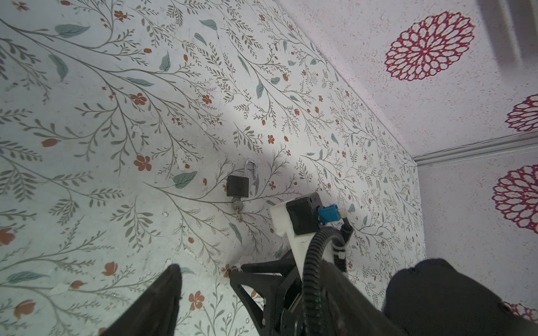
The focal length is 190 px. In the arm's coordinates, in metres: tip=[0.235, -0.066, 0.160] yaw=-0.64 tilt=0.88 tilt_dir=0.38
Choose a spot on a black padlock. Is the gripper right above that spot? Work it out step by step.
Black padlock: pixel (238, 186)
Where the gripper would land: (178, 243)
Error right in the image ≈ 0.075 m
Error up in the image ≈ 0.068 m
Image right, in the arm's axes = (cos(yaw), sin(yaw)) = (cos(-0.64), sin(-0.64)) = (0.802, -0.597)
Image up, in the arm's axes = (-sin(yaw), cos(yaw)) = (0.597, 0.802)
Move = error right × image right + error up × image up = 0.075 × (0.802, -0.597) + 0.068 × (0.597, 0.802) = (0.101, 0.010) m
New position = tip + move = (0.235, -0.066) + (0.101, 0.010) = (0.336, -0.056) m
Distance to move = √(0.101² + 0.010²) = 0.101 m
Lined up (within 0.02 m)? 0.101 ≥ 0.02, so no
